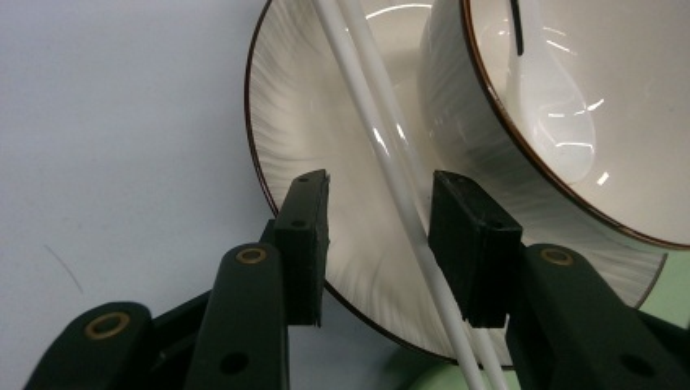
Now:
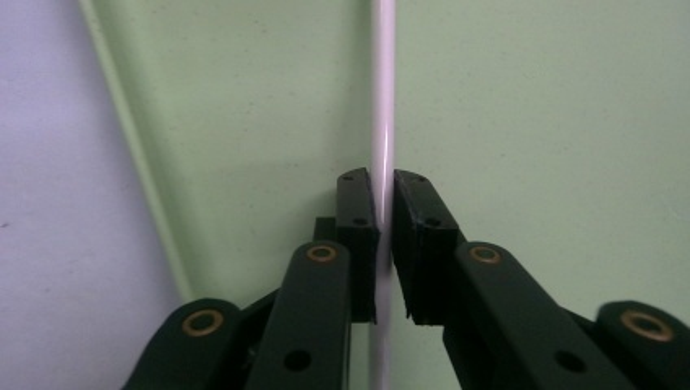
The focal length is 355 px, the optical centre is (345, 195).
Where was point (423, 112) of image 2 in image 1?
out of view
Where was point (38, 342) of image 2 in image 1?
out of view
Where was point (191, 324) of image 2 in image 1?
on the gripper
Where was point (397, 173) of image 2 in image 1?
on the gripper
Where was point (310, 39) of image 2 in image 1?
out of view
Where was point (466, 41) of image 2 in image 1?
out of view
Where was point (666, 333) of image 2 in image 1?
on the gripper
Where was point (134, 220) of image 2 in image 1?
out of view
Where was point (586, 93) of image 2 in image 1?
out of view
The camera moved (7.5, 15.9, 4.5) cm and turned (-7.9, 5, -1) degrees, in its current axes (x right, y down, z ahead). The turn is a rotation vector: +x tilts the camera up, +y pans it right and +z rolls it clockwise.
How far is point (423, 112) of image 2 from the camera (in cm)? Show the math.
Match in image 1: out of view, so can't triangulate
Estimated depth ≈ 12.1 cm
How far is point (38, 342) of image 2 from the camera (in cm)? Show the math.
Match in image 1: out of view, so can't triangulate
Estimated depth ≈ 8.3 cm
